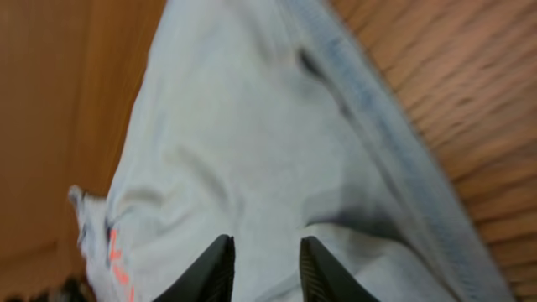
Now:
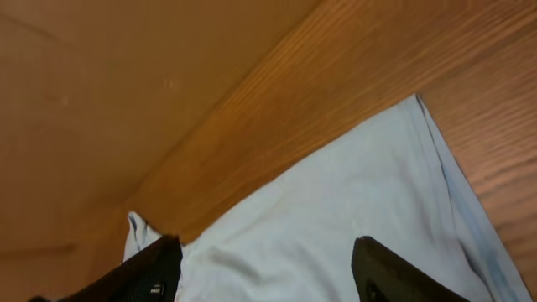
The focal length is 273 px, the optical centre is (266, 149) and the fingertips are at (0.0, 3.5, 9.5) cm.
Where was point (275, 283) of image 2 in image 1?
[175, 198]
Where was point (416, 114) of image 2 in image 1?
out of view
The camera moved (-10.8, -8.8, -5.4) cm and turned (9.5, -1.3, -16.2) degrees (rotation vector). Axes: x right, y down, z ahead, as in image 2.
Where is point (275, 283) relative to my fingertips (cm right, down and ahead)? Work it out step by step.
Match in image 1: (175, 198)
Lens distortion: small
With the camera's turn undone = (175, 198) rotated by (-9.5, 1.3, 16.2) degrees = (162, 217)
Shift in x = 162 - 275 = -113 px
Pixels from centre = 162 - 266 = -104 px
Depth = (focal length * move right - pixels from centre * move ahead) / shift = (273 * (-10.8) - (-104) * (-5.4)) / (-113) = (-2948.4 - 561.6) / (-113) = -3510 / (-113) = 31.1 cm
Right of the camera ≈ 1.1 cm
Down from the camera ≈ 15.4 cm
Offset = (right, down, depth) - fingertips = (1.1, 15.4, 31.1) - (0.0, 3.5, 9.5) = (1.1, 11.9, 21.6) cm
If I closed now, would that point be between the fingertips? no
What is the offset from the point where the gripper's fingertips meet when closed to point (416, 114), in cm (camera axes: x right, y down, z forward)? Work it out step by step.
Match in image 1: out of view, so can't triangulate
Depth ≈ 23.3 cm
Right of the camera ≈ 13.0 cm
Down from the camera ≈ -3.0 cm
Offset = (right, down, depth) - fingertips = (13.0, -3.0, 23.3) - (0.0, 3.5, 9.5) = (13.0, -6.5, 13.8) cm
If I closed now, would that point be between the fingertips? no
